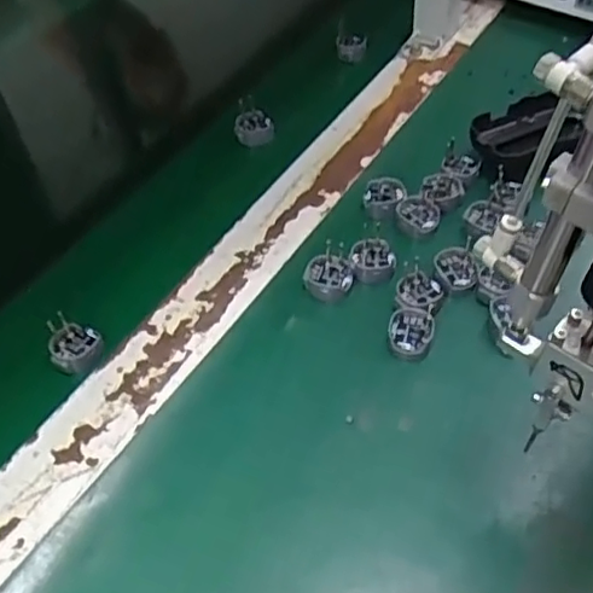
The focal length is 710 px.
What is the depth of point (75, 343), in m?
0.394
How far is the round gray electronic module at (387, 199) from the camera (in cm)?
46.7
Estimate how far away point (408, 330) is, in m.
0.392
